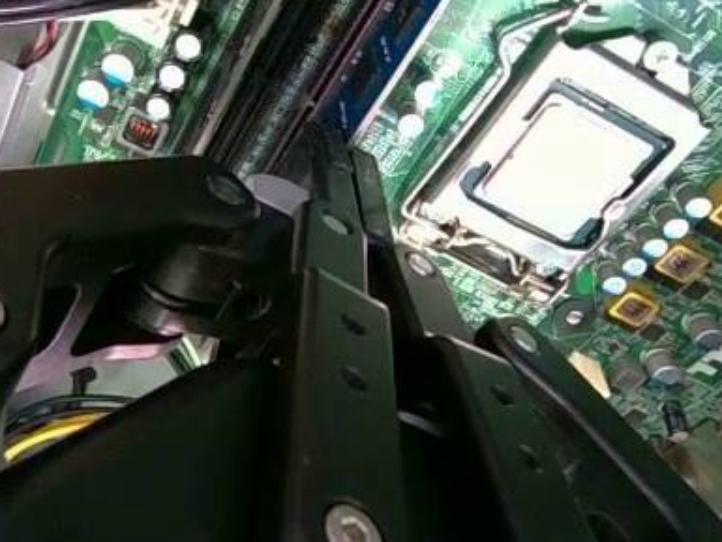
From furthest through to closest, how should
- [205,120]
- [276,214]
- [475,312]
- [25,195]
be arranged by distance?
1. [475,312]
2. [205,120]
3. [276,214]
4. [25,195]

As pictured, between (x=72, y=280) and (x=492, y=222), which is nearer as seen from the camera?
(x=72, y=280)

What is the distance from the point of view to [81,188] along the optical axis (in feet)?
0.317

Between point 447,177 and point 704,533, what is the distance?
109 millimetres

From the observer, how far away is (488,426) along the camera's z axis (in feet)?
0.303

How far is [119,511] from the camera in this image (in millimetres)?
65

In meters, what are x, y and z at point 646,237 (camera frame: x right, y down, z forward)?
(0.073, -0.009, 0.202)

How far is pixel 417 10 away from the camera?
167mm

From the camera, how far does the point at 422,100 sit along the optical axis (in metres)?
0.182

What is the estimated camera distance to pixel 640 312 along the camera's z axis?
0.217m

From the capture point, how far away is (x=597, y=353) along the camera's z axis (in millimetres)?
236

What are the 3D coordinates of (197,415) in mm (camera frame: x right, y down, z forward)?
(-18, 16, 81)

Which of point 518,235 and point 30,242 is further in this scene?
point 518,235

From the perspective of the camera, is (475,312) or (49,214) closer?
(49,214)

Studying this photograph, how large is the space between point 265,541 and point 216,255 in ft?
0.170

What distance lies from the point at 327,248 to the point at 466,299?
0.369ft

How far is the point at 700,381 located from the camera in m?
0.244

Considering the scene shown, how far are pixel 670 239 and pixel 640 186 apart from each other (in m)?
0.019

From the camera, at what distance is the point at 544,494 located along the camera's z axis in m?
0.087

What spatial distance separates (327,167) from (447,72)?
0.152ft

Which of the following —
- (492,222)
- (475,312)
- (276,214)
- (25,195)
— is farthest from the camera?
(475,312)

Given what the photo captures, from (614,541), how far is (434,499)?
0.032 meters

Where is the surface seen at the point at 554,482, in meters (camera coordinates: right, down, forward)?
(0.022, 0.024, 0.090)
